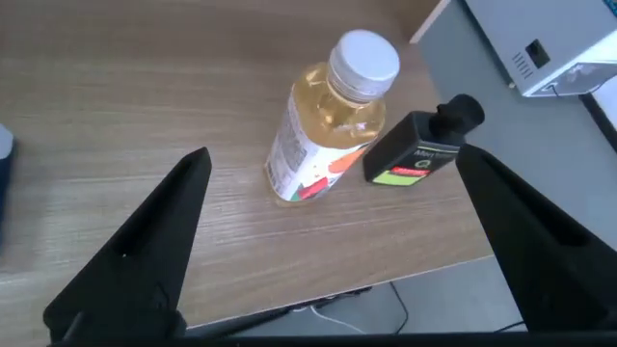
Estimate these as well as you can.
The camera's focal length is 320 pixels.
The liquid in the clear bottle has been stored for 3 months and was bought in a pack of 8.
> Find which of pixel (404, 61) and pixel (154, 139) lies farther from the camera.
I think pixel (404, 61).
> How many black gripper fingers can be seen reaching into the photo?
There are two black gripper fingers.
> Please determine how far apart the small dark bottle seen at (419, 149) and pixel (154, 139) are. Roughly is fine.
About 10 in.
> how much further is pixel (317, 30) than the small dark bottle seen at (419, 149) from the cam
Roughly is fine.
About 6 in further away.
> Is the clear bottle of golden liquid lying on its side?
No, it is standing upright.
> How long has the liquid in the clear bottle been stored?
It has been stored for 3 months.
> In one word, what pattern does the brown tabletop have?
Woodgrain
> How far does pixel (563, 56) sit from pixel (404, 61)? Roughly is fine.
The distance is about 58 in.
